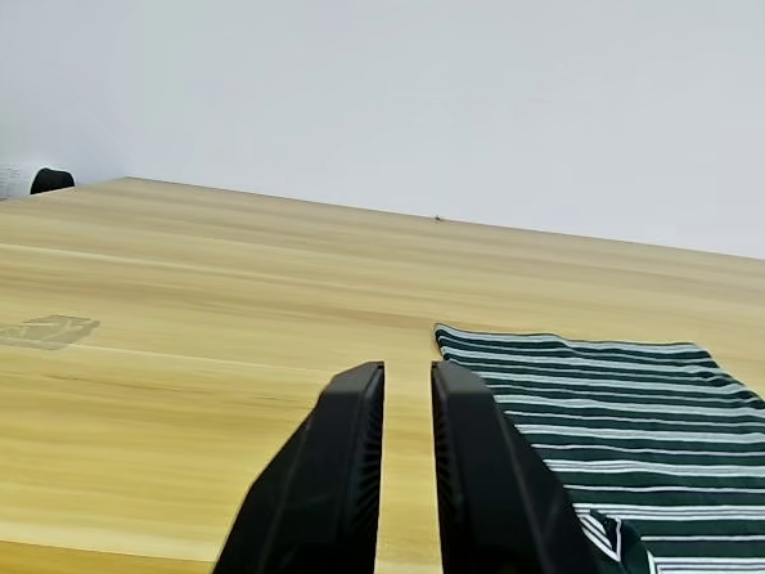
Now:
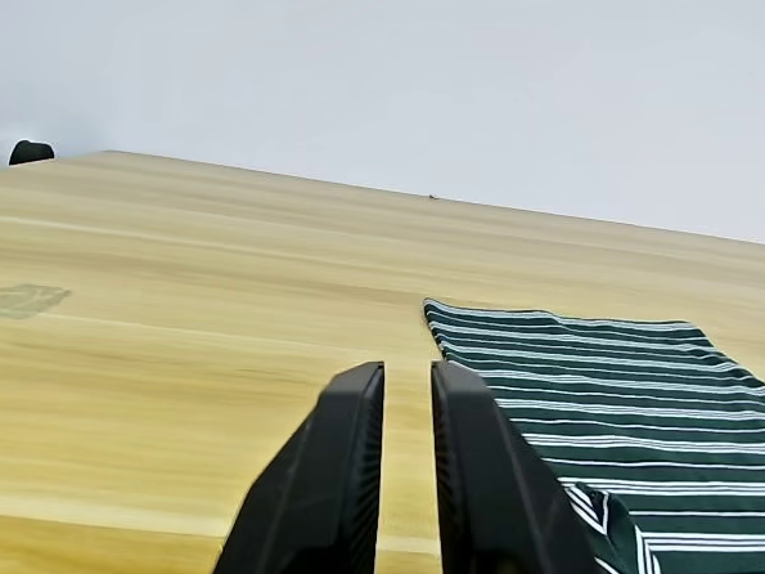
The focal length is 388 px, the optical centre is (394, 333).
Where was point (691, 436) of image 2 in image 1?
[700, 461]
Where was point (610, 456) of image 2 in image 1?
[621, 481]
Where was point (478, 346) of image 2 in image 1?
[489, 371]
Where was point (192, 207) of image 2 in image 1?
[209, 235]
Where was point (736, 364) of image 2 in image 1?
[742, 386]
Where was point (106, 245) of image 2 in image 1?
[129, 274]
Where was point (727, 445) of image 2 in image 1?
[735, 469]
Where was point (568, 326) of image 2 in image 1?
[577, 349]
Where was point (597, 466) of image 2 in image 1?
[609, 492]
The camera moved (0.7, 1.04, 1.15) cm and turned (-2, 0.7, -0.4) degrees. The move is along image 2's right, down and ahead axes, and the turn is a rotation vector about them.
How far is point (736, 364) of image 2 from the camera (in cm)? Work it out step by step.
Match in image 1: (742, 386)
Lens distortion: small
Corrected for the turn = (742, 386) rotated by (2, -0.7, 0.4) degrees = (732, 374)
Parallax in y = 374 - 364 = 10 px
Pixels from centre = 374 - 333 = 41 px
Depth = (focal length · move down - pixels from centre · move ahead) / parallax = (388 · 1.04 - 41 · 1.15) / 10 = (403.52 - 47.15) / 10 = 356.37 / 10 = 35.6 cm
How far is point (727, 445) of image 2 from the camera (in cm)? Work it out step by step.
Match in image 1: (735, 469)
Lens distortion: small
Corrected for the turn = (735, 469) rotated by (2, -0.7, 0.4) degrees = (722, 455)
Parallax in y = 455 - 445 = 10 px
Pixels from centre = 455 - 333 = 122 px
Depth = (focal length · move down - pixels from centre · move ahead) / parallax = (388 · 1.04 - 122 · 1.15) / 10 = (403.52 - 140.3) / 10 = 263.22 / 10 = 26.3 cm
